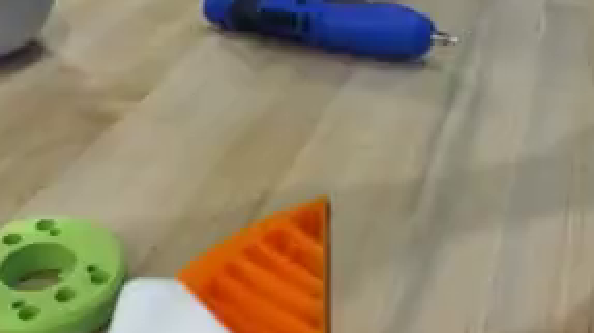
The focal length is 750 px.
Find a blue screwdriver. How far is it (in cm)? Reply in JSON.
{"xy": [357, 27], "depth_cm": 62.9}
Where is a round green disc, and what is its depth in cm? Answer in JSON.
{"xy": [36, 280], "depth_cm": 40.6}
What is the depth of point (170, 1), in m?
0.74
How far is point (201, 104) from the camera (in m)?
0.57
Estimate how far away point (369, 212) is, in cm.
47.2
